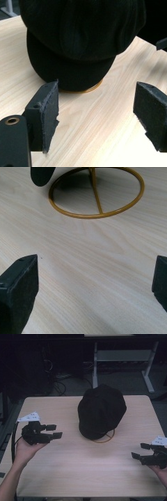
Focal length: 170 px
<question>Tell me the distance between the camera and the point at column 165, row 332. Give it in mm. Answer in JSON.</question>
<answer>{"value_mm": 142}</answer>
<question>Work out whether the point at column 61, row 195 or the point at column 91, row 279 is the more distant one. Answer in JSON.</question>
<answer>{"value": "point at column 61, row 195"}</answer>
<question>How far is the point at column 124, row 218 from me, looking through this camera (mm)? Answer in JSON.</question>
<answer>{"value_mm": 236}</answer>
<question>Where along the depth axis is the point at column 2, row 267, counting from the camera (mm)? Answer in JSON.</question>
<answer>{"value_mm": 208}</answer>
